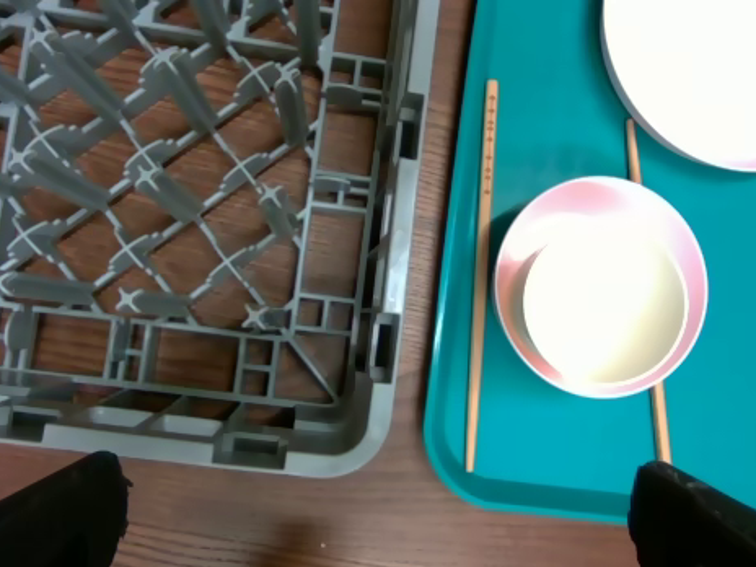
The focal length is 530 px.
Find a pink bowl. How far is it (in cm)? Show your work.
Location: (600, 285)
Opposite edges: (565, 181), (636, 393)
Span in pixels = √((636 - 565)² + (393 - 181)²) = 224 px
True span ≈ 11.8 cm
Distance from the camera = focal length × true span / span in pixels = 530 × 11.8 / 224 = 27.9 cm
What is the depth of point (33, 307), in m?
0.290
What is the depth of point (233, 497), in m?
0.307
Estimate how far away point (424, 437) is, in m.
0.307
